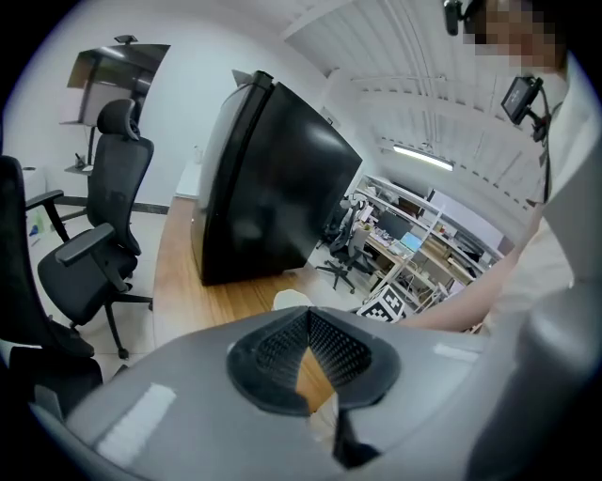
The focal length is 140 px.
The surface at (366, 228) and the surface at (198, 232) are 256.7 cm apart.
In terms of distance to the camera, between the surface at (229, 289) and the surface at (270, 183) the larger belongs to the surface at (229, 289).
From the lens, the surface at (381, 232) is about 255.1 cm away.
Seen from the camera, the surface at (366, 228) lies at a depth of 245.1 cm.
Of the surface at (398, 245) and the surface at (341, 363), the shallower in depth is the surface at (341, 363).
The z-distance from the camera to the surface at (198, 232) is 32.2 cm.
